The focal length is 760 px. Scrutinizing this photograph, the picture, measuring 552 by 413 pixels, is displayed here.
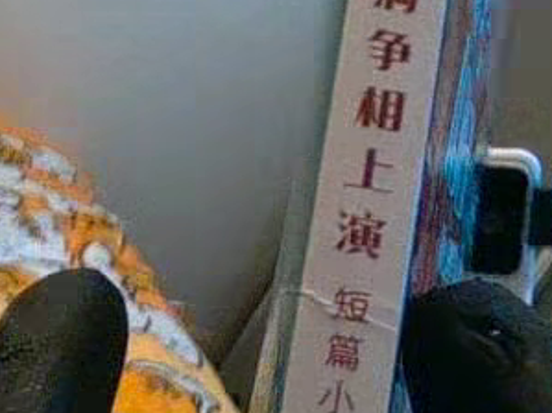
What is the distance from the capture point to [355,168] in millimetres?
80

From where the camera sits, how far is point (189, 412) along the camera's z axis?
763 millimetres

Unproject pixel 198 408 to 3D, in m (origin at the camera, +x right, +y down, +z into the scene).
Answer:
(-0.082, 0.215, 0.781)

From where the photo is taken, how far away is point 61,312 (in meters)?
0.085

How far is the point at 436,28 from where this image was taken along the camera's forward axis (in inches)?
3.10

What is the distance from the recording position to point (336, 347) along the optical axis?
0.249ft

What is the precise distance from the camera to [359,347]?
0.076 meters

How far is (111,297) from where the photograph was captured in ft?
0.309

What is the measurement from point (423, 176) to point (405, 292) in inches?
0.52

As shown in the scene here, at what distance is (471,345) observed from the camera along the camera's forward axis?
0.280ft

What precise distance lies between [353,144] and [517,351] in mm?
28

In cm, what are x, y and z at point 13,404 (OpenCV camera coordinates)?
(-2.5, 1.9, 6.8)

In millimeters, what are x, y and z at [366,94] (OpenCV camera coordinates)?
(9, -11, 80)

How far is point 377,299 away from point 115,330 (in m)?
0.033

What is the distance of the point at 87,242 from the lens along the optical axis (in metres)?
1.081

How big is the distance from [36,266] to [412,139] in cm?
86.0
